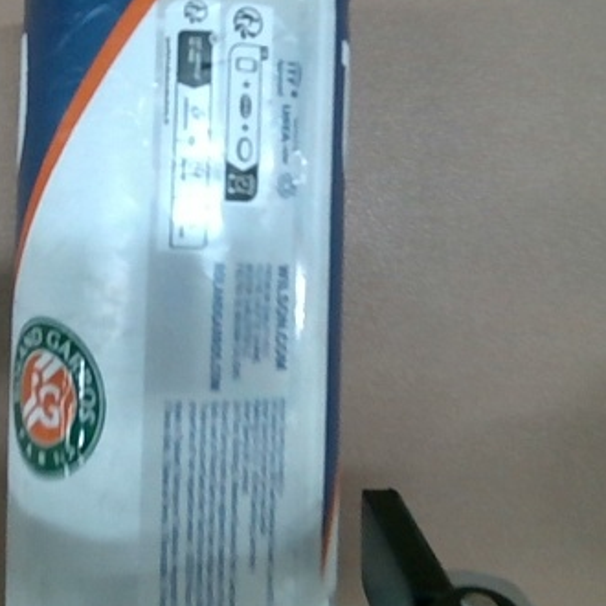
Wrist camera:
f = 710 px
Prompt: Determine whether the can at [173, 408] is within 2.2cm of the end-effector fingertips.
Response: No

